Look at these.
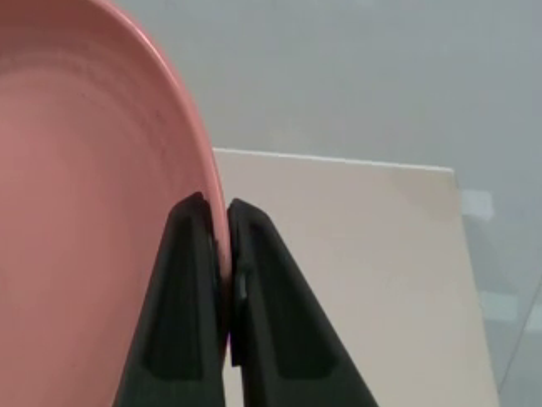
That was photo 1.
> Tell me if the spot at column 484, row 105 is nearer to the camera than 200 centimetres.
yes
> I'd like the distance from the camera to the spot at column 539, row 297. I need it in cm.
89.0 centimetres
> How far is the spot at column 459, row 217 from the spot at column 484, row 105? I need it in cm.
17.3 centimetres
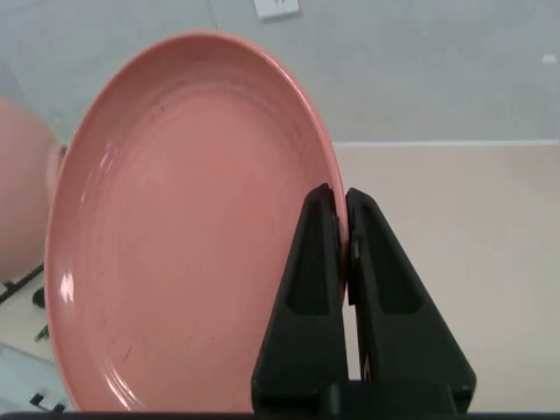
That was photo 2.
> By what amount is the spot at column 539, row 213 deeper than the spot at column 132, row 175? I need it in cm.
24.4 centimetres
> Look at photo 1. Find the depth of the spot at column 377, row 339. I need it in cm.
50.9 centimetres
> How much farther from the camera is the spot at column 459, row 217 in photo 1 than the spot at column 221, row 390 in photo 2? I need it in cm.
52.8 centimetres
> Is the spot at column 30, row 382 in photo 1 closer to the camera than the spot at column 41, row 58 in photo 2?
yes
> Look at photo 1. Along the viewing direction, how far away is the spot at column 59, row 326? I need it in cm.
15.6 centimetres
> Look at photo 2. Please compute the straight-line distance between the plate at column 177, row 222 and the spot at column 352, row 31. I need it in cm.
56.0 centimetres
